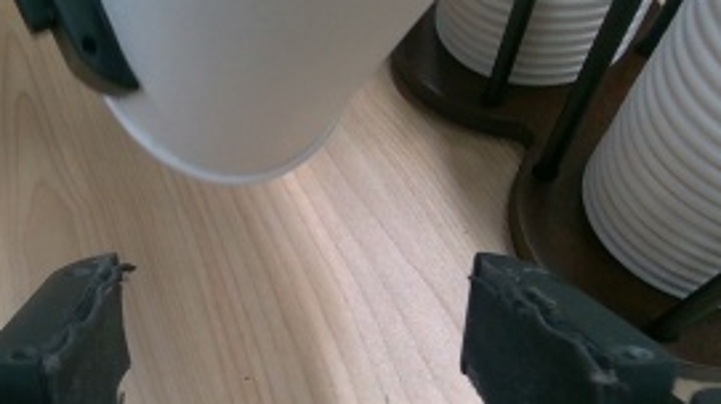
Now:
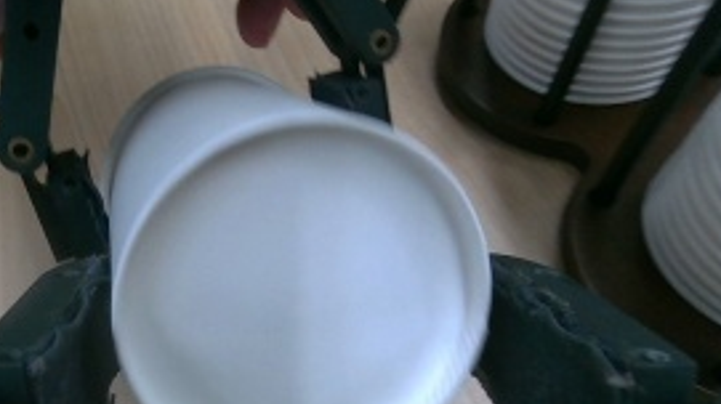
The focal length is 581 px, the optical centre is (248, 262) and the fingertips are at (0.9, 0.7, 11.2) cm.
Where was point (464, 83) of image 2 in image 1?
[416, 69]
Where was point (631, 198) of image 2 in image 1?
[572, 172]
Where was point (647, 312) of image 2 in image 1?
[583, 273]
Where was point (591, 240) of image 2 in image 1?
[536, 212]
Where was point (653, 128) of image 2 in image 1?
[582, 106]
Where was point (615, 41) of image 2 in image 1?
[550, 24]
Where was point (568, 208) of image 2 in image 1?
[514, 184]
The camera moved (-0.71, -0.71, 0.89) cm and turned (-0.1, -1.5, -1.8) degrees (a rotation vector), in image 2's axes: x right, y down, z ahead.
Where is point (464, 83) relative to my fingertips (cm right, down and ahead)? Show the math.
Same point in image 1: (416, 69)
Lens distortion: small
Corrected for the turn = (416, 69) rotated by (0.1, 1.5, 1.8) degrees = (439, 72)
Disparity in x = 439 - 464 = -25 px
Pixels from centre = 439 - 248 = 191 px
Depth = (focal length * move right - pixels from centre * move ahead) / disparity = (581 * (-0.71) - 191 * 0.89) / (-25) = (-412.51 - 169.99) / (-25) = -582.5 / (-25) = 23.3 cm
Right of the camera = (x - centre x) * depth / focal length = (464 - 248) * 23.3 / 581 = 8.7 cm
Down from the camera = (y - centre y) * depth / focal length = (83 - 262) * 23.3 / 581 = -7.2 cm
From the fingertips = (right, down, depth) - fingertips = (8.7, -7.2, 23.3) - (0.9, 0.7, 11.2) = (7.8, -7.9, 12.1) cm
Would the fingertips close on that exact spot? no
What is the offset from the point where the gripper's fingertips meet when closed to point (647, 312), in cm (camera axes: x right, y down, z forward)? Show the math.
Same point in image 1: (583, 273)
Lens distortion: small
Corrected for the turn = (583, 273) rotated by (0.1, 1.5, 1.8) degrees = (603, 283)
Disparity in x = 603 - 647 = -44 px
Pixels from centre = 603 - 248 = 355 px
Depth = (focal length * move right - pixels from centre * move ahead) / disparity = (581 * (-0.71) - 355 * 0.89) / (-44) = (-412.51 - 315.95) / (-44) = -728.46 / (-44) = 16.6 cm
Right of the camera = (x - centre x) * depth / focal length = (647 - 248) * 16.6 / 581 = 11.4 cm
Down from the camera = (y - centre y) * depth / focal length = (312 - 262) * 16.6 / 581 = 1.4 cm
From the fingertips = (right, down, depth) - fingertips = (11.4, 1.4, 16.6) - (0.9, 0.7, 11.2) = (10.5, 0.7, 5.4) cm
Would the fingertips close on that exact spot? no
